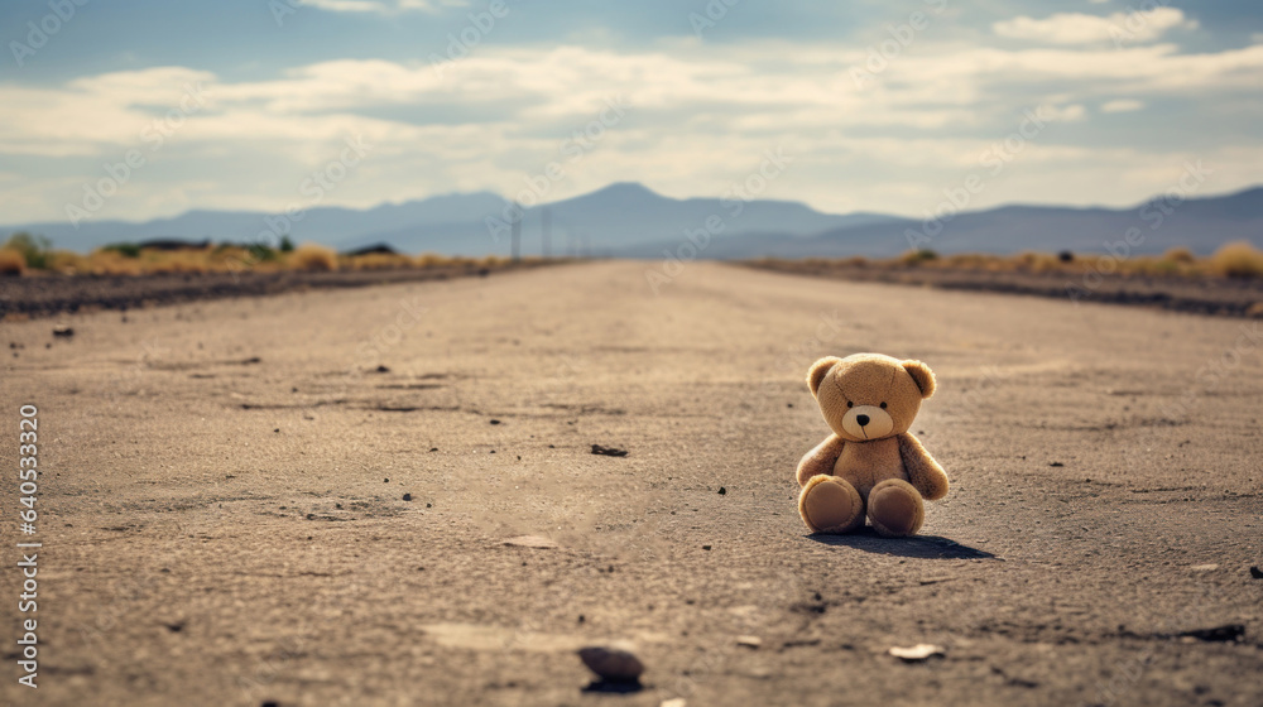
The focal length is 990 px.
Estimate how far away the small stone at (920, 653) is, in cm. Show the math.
Opposite edges: (890, 654), (944, 649)
Actual size ≈ 15.6 cm
Apparent size = √((944 - 890)² + (654 - 649)²) = 54 px
Depth = focal length · actual size / apparent size = 990 · 15.6 / 54 = 286.0 cm
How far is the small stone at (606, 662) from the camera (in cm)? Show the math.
Opposite edges: (578, 655), (644, 669)
Actual size ≈ 18.0 cm
Apparent size = √((644 - 578)² + (669 - 655)²) = 67 px
Depth = focal length · actual size / apparent size = 990 · 18.0 / 67 = 266.0 cm
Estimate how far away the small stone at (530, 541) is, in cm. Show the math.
Opposite edges: (502, 542), (558, 545)
Actual size ≈ 22.7 cm
Apparent size = √((558 - 502)² + (545 - 542)²) = 56 px
Depth = focal length · actual size / apparent size = 990 · 22.7 / 56 = 401.3 cm
